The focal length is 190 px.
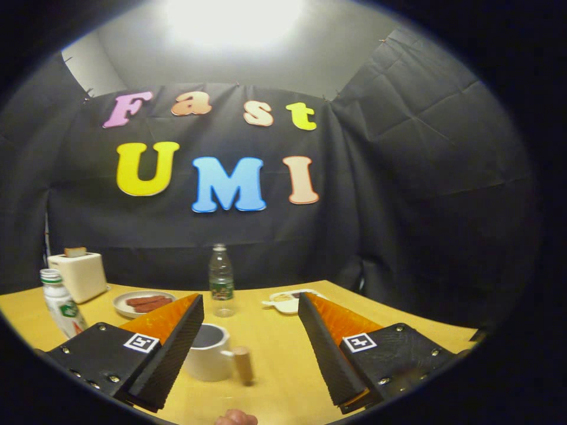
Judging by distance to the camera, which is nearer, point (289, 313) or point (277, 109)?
point (289, 313)

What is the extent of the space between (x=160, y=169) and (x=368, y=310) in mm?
1026

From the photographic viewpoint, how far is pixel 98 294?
0.991 ft

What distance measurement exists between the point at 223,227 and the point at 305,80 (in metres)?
1.41

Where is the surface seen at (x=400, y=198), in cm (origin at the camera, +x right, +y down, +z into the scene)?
(60.6, -8.6, 86.8)

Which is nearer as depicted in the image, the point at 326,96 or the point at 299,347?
the point at 299,347

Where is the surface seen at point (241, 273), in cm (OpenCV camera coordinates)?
(-18.5, 31.4, 82.0)

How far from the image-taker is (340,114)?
1.15 metres

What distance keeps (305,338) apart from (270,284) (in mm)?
568

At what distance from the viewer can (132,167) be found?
27.64 inches

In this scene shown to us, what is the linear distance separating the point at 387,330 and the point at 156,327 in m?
0.13

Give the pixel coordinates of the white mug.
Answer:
(207, 352)

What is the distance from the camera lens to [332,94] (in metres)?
1.25

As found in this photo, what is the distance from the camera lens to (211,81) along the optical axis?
984 millimetres

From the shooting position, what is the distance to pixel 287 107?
42.18 inches

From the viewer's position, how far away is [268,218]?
0.91m

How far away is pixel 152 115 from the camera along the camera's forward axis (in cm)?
77.5

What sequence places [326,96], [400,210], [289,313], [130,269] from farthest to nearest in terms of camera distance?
[326,96] → [400,210] → [130,269] → [289,313]

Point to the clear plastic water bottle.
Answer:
[221,280]

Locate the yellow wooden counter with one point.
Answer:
(274,378)
